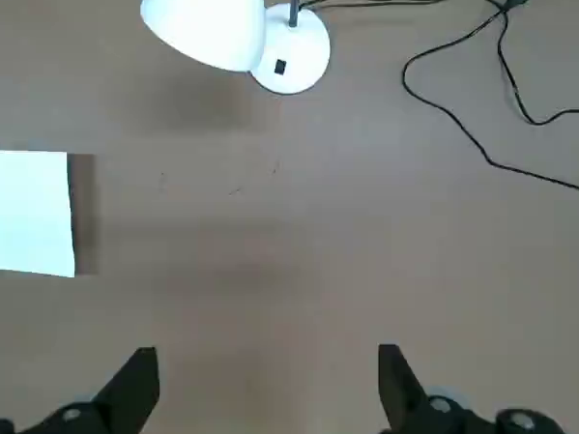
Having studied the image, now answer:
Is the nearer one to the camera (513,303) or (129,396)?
(129,396)

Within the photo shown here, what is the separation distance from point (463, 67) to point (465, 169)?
16.7 centimetres

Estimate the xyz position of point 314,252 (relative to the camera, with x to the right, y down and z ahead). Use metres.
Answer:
(0.043, 0.062, 0.648)

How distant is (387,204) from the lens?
635mm

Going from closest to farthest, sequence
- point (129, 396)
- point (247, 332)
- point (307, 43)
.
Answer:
point (129, 396) → point (307, 43) → point (247, 332)

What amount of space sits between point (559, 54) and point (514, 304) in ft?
1.383

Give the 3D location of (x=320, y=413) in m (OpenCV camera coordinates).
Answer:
(0.056, 0.358, 0.678)

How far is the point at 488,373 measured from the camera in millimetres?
659

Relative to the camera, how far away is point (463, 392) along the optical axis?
664 mm

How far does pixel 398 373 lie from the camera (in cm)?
11.4

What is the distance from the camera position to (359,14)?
1.973ft

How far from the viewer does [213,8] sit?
1.000 ft

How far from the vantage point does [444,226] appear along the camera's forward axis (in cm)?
63.6

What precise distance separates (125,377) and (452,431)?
0.309 ft

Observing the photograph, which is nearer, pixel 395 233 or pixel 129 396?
pixel 129 396

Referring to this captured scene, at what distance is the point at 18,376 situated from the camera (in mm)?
690

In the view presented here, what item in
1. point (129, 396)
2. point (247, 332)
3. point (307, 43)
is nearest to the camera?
point (129, 396)

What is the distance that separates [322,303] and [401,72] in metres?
0.412

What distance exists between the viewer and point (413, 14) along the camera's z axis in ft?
1.964

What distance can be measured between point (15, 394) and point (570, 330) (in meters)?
1.011

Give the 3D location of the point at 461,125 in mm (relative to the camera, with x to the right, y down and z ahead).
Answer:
(285, -152, 616)

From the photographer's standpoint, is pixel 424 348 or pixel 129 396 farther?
pixel 424 348

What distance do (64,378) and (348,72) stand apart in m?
0.745
